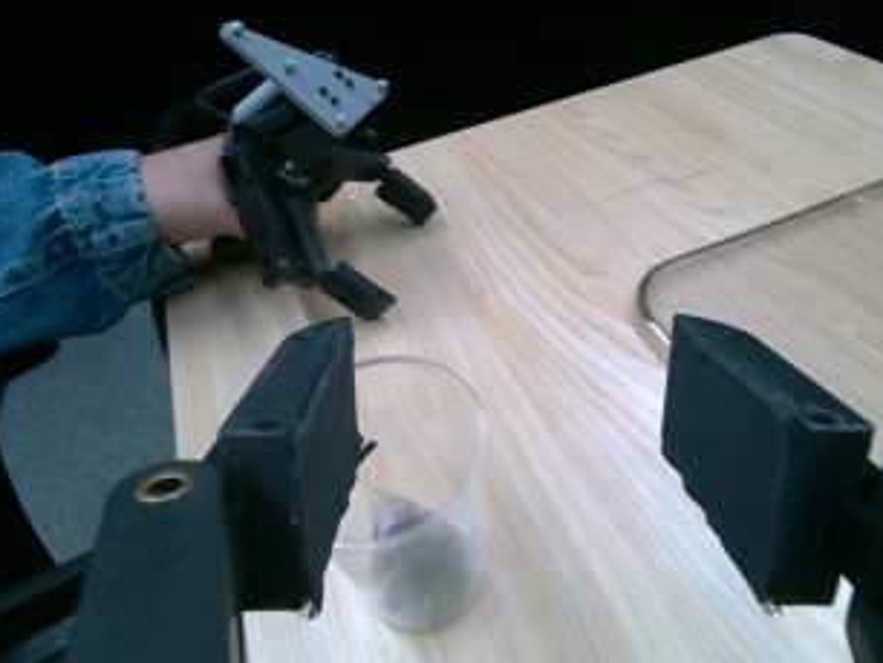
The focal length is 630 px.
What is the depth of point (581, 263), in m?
0.39
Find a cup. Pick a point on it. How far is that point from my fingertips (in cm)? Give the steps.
Where the fingertips would meet: at (507, 365), depth ≈ 11.2 cm
Cup: at (411, 552), depth ≈ 18.3 cm
Ahead = object depth - fingertip depth = 18.3 - 11.2 = 7.1 cm
Right of the fingertips ≈ -2.2 cm
Down from the fingertips ≈ 6.0 cm
Straight-line distance = √(ahead² + right² + down²) = √(7.1² + (-2.2)² + 6.0²) = 9.6 cm
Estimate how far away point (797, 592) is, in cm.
7.5
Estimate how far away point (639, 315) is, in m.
0.35
